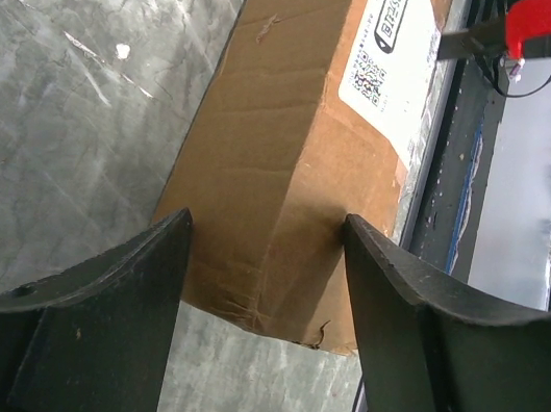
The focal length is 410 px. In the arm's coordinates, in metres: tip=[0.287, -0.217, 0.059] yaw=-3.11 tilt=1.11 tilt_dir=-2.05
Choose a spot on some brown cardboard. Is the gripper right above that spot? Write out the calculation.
Brown cardboard: at (277, 160)
Going straight down, the gripper lands at: (265, 222)
Gap right in the image ≈ -0.005 m (as if seen from straight overhead; perspective puts the point's pixel right of the landing spot)
Gap up in the image ≈ 0.022 m
Image right, in the arm's axes = (cos(yaw), sin(yaw)) = (cos(-3.11), sin(-3.11)) = (-1.000, -0.032)
Image up, in the arm's axes = (-sin(yaw), cos(yaw)) = (0.032, -1.000)
Move = gap right * image right + gap up * image up = -0.005 * (-1.000, -0.032) + 0.022 * (0.032, -1.000) = (0.006, -0.022) m
New position = tip + move = (0.287, -0.217) + (0.006, -0.022) = (0.293, -0.239) m
Length of the move = sqrt(0.006^2 + (-0.022)^2) = 0.023 m
Lined up (within 0.02 m)? 0.023 >= 0.02, so no
